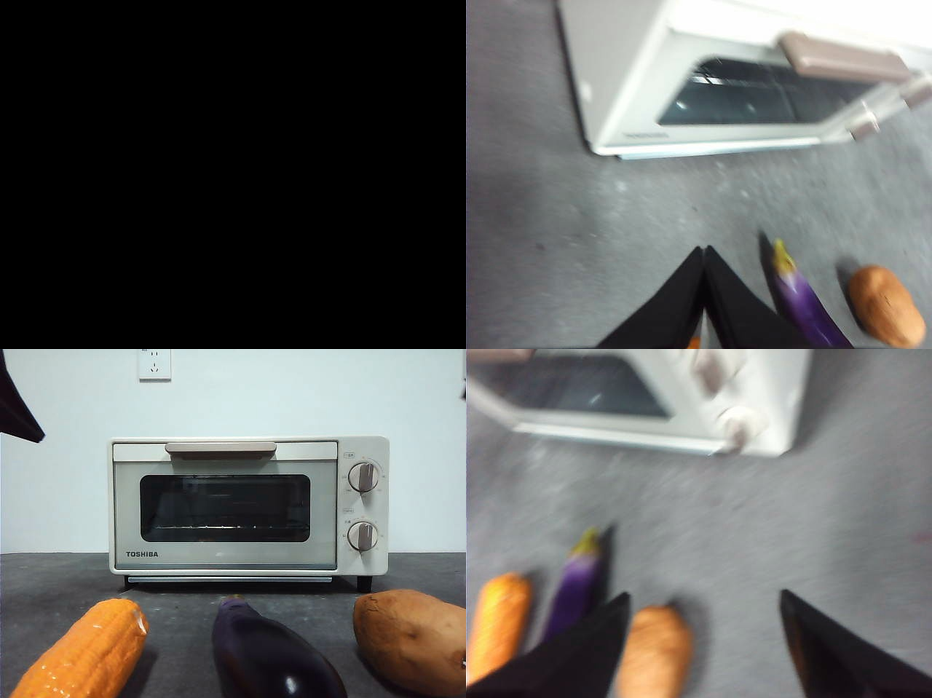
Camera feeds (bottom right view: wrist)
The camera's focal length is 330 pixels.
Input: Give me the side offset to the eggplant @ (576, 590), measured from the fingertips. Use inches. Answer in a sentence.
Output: Taken left-right from the claw, the eggplant @ (576, 590) is located 5.2 in left.
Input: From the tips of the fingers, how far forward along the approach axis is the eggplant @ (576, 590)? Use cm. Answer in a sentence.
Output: Ignoring sideways offset, the eggplant @ (576, 590) is ahead of the fingertips along the gripper's pointing direction by 18.6 cm.
